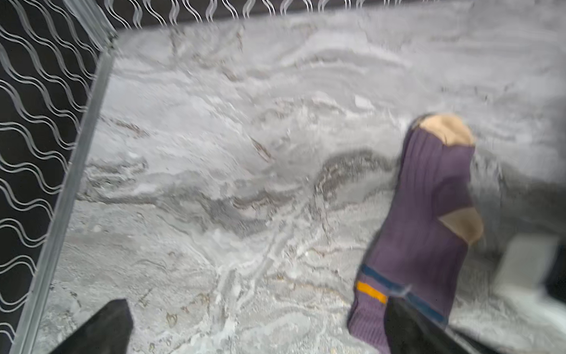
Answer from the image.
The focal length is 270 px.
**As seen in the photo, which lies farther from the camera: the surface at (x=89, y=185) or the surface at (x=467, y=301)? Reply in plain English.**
Of the two, the surface at (x=89, y=185) and the surface at (x=467, y=301), the farther is the surface at (x=89, y=185).

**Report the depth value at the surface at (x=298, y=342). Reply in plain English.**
In this image, the depth of the surface at (x=298, y=342) is roughly 12.7in.

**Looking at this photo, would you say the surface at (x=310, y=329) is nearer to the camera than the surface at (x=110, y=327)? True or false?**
false

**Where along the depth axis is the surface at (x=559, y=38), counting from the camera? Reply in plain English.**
In camera coordinates, the surface at (x=559, y=38) has a depth of 20.5in.

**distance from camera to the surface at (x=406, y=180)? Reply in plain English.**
The distance from the camera to the surface at (x=406, y=180) is 15.9in.

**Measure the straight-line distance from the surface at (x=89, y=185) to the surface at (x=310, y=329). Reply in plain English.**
The Euclidean distance from the surface at (x=89, y=185) to the surface at (x=310, y=329) measures 14.9in.

